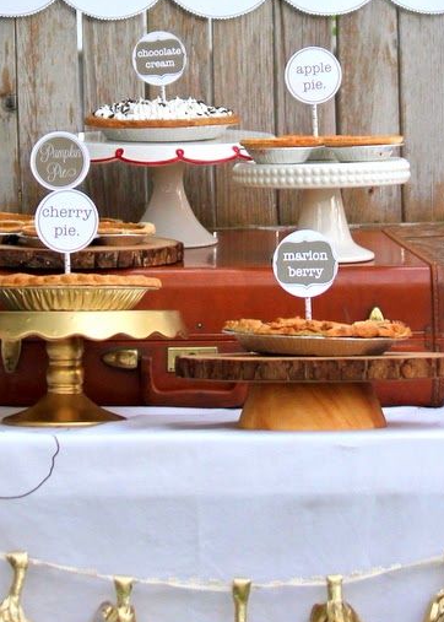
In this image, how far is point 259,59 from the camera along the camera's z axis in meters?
3.08

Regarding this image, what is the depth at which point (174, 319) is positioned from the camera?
2291 millimetres

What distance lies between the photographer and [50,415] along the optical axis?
90.0 inches

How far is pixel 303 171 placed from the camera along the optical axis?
101 inches

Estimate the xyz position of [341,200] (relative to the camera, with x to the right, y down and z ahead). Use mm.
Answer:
(211, -195, 2803)

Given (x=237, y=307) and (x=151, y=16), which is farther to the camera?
(x=151, y=16)

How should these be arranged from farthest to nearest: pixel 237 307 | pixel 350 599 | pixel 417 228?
1. pixel 417 228
2. pixel 237 307
3. pixel 350 599

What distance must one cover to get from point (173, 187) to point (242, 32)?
0.40 m

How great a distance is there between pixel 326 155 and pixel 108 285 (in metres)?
0.57

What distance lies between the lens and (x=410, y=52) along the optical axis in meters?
3.08

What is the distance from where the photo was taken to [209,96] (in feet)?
10.1

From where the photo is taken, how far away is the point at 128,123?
2.77m

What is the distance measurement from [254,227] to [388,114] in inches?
13.5

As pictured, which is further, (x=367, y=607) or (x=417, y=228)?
(x=417, y=228)

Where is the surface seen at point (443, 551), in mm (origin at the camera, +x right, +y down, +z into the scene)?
(285, 309, 2071)

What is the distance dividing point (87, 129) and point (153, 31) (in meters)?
0.23

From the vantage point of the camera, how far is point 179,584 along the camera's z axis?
6.75 ft

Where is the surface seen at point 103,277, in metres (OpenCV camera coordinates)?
(-0.17, -0.05, 2.25)

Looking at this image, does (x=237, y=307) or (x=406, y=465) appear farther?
(x=237, y=307)

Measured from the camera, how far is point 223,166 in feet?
10.1

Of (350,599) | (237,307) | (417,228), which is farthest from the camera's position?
(417,228)

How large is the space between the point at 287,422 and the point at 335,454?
4.6 inches

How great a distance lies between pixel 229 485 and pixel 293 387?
0.19 m
